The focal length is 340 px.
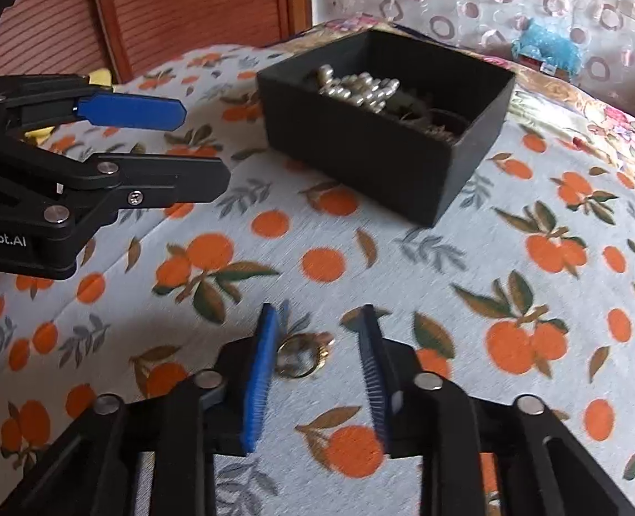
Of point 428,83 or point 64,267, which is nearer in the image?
point 64,267

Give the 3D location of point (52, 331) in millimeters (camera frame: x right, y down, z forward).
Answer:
(-147, 44, 146)

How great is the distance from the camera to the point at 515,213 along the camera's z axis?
0.180 m

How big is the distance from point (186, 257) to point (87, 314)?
0.216 ft

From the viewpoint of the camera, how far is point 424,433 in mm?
69

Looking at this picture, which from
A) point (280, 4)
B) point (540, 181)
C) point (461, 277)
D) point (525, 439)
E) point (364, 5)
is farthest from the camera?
point (364, 5)

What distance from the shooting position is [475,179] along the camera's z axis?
19.9cm

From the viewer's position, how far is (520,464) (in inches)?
2.18

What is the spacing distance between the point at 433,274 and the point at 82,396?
18.1cm

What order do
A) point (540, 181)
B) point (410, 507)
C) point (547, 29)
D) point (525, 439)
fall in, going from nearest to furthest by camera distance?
point (525, 439) → point (410, 507) → point (540, 181) → point (547, 29)

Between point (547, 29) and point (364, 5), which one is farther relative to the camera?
point (364, 5)

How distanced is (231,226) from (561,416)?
0.632 feet

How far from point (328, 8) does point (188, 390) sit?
7.890 feet

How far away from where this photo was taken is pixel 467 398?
0.071 m

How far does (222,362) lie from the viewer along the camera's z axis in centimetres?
9.0

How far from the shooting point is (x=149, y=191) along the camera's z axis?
10.0cm

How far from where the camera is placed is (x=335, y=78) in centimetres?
23.4

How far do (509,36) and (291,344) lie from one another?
2.027 metres

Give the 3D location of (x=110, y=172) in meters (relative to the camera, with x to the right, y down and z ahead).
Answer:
(-0.061, -0.024, 0.086)

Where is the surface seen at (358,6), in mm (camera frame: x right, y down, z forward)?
(260, -1558, 1704)

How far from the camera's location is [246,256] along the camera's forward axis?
6.77 inches

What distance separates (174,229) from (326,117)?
0.347 ft

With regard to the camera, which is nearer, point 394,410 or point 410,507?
point 394,410
